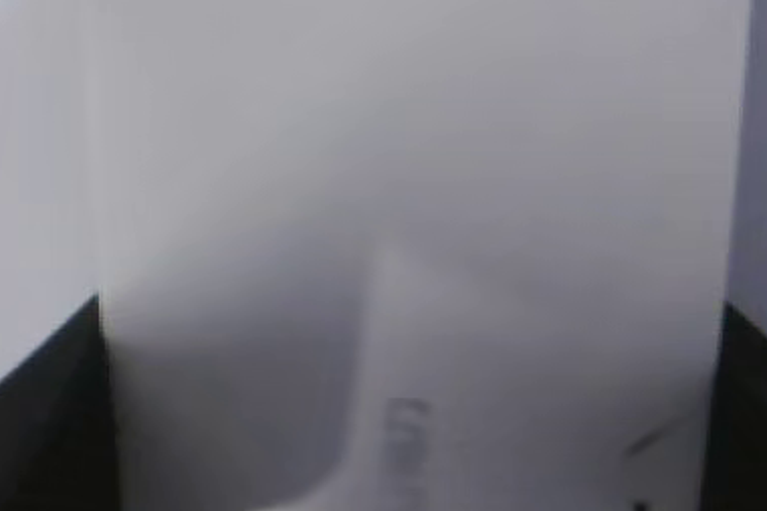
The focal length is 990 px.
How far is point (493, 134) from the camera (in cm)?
9.4
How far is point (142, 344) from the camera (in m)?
0.100
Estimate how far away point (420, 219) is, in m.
0.097
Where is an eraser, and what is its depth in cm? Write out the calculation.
Position in the image: (426, 192)
Opposite edges: (103, 233), (729, 233)
Apparent span = 729 - 103 = 626 px
Real span ~ 6.1 cm
Distance from the camera = focal length * real span / apparent span = 990 * 6.1 / 626 = 9.6 cm
